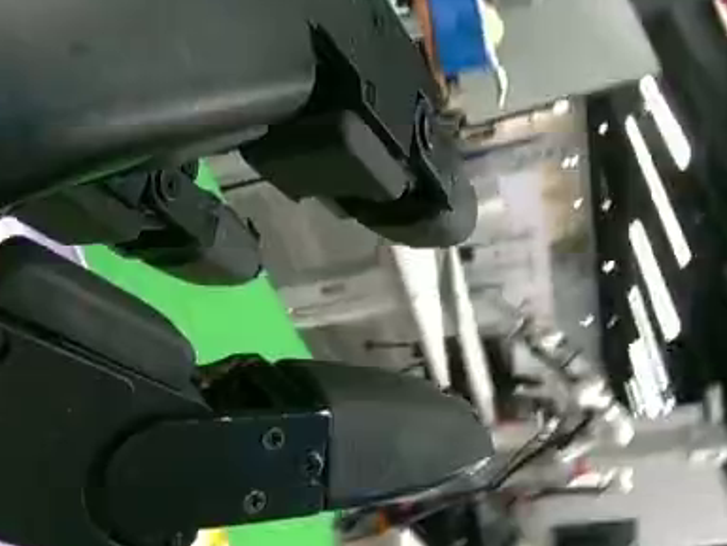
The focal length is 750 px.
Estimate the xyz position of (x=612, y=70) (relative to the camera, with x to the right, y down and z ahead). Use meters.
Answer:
(0.458, -0.373, 1.408)

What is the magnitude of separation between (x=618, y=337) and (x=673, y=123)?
1.867 m

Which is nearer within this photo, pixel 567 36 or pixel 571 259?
pixel 567 36

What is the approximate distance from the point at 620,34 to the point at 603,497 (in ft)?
7.235

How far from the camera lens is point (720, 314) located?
5984mm

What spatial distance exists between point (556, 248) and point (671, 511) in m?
3.783

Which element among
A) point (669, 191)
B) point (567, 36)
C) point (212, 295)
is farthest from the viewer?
point (669, 191)

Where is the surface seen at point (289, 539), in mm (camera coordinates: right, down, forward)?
(-63, 230, 627)

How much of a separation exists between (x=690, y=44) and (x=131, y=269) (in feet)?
21.674

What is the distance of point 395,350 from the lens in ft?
15.067

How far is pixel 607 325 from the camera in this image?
21.302 feet

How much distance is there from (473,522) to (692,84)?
457.2cm

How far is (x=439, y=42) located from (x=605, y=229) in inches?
228.51

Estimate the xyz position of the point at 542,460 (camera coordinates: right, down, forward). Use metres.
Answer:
(0.671, 0.707, 2.796)

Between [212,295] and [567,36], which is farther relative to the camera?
[567,36]

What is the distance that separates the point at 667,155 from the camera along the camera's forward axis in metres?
6.394

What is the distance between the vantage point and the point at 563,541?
3038mm

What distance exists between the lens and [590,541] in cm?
301.1

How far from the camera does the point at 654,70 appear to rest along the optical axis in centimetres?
138.4

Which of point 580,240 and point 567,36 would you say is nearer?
point 567,36

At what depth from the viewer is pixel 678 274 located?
20.347 ft

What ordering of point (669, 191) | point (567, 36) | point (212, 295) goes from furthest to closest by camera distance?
point (669, 191), point (567, 36), point (212, 295)

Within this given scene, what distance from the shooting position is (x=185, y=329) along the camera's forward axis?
1.702ft
